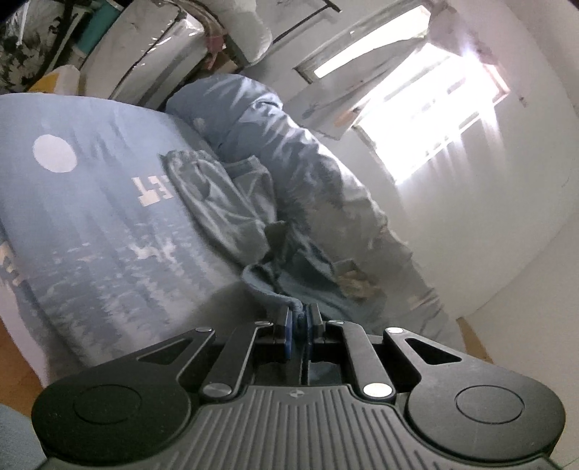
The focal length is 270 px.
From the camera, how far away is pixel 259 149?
0.778 m

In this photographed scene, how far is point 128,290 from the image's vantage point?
10.93 inches

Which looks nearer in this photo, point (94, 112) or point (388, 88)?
point (94, 112)

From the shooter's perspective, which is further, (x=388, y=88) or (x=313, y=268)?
(x=388, y=88)

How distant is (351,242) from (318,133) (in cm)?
78.1

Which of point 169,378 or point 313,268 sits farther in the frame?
point 313,268

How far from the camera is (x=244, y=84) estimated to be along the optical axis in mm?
834

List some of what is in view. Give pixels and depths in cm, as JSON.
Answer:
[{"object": "wall", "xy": [507, 235], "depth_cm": 139.7}]

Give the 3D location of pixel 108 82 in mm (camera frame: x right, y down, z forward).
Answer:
(-696, -595, 650)

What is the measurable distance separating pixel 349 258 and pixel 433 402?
0.814m

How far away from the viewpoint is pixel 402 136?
142.3 cm

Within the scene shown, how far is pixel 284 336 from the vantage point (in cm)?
9.7

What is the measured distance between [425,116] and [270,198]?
1.196 meters

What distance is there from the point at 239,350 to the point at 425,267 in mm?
1658

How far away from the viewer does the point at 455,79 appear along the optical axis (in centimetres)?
123.4

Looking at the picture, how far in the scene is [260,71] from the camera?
1297 millimetres

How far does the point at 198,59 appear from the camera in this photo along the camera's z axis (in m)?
0.862

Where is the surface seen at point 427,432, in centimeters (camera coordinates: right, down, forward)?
(2.7, 3.9, 4.2)
